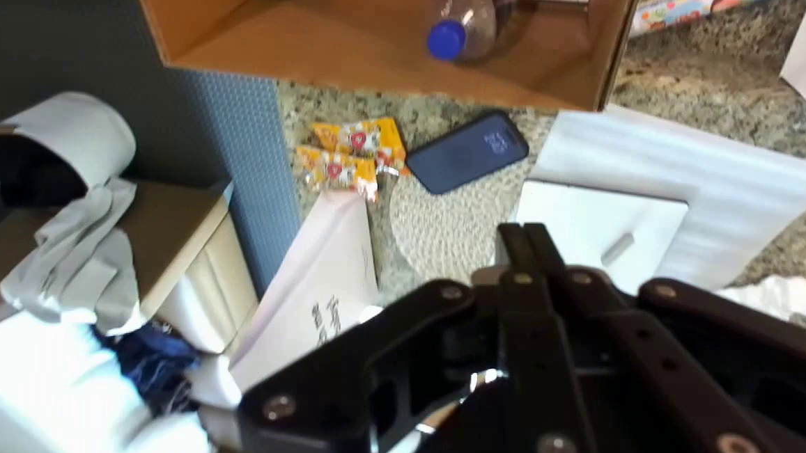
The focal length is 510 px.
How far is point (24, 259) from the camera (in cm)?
176.9
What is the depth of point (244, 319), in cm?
249.7
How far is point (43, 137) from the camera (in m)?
1.726
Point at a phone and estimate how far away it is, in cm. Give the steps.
Pixel: (466, 153)
Opposite edges: (452, 128), (480, 178)
Apparent size = sqrt((480 - 452)^2 + (178 - 128)^2) = 57 px
True size ≈ 7.5 cm
Distance = focal length * true size / apparent size = 510 * 7.5 / 57 = 67.1 cm
